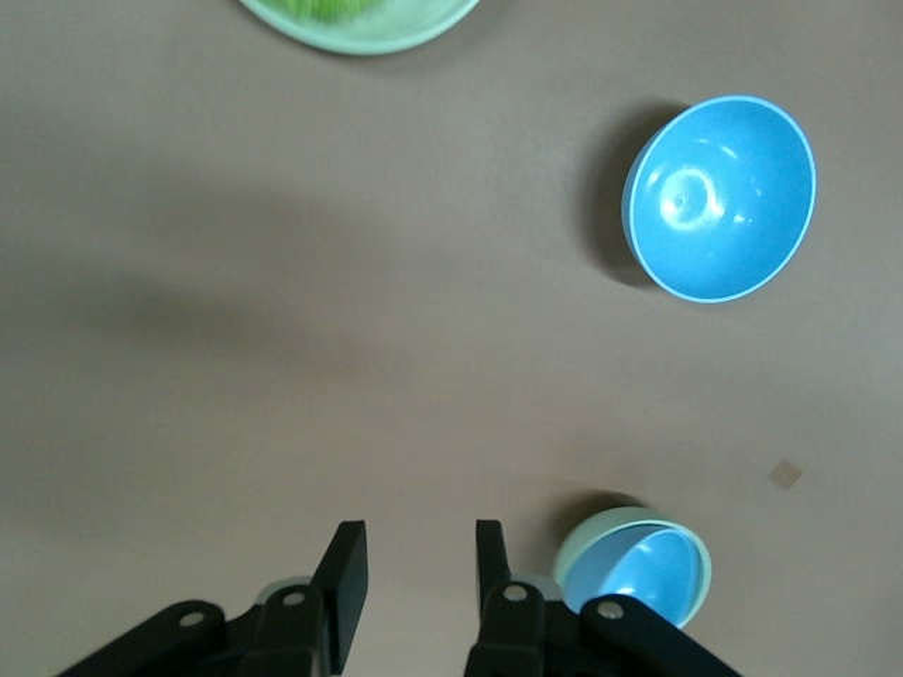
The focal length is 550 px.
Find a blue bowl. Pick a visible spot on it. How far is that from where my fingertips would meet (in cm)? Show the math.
Where the fingertips would meet: pixel (421, 551), depth ≈ 16.4 cm
Blue bowl: pixel (720, 191), depth ≈ 39.4 cm
Forward = object depth - fingertip depth = 39.4 - 16.4 = 23.0 cm
Right of the fingertips ≈ 20.2 cm
Down from the fingertips ≈ -17.4 cm
Distance = √(forward² + right² + down²) = √(23.0² + 20.2² + (-17.4)²) = 35.2 cm
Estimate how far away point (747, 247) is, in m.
0.393
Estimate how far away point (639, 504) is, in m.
0.492
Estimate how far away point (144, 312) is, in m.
0.382
